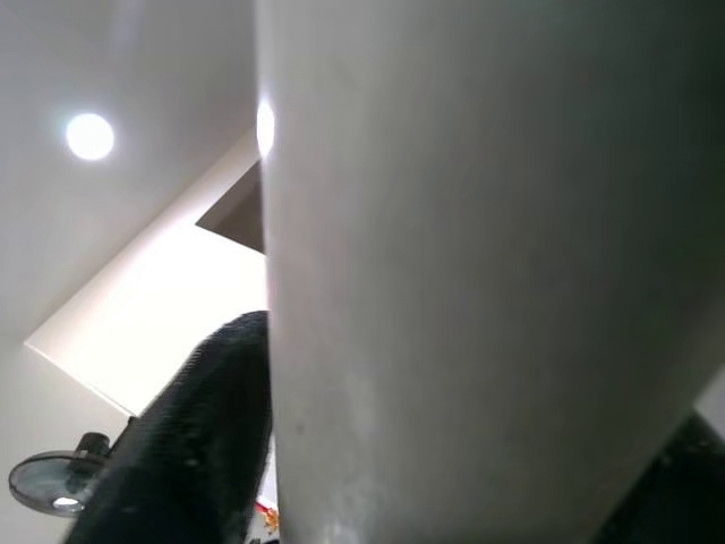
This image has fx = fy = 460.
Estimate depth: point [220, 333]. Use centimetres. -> It's about 7.4 cm away.
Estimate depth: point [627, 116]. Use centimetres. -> It's about 5.0 cm away.
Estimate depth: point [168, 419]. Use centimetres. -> It's about 6.0 cm away.
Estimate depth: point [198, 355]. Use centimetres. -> It's about 6.9 cm away.
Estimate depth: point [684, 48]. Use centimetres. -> It's about 4.9 cm away.
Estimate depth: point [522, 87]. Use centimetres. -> It's about 5.2 cm away.
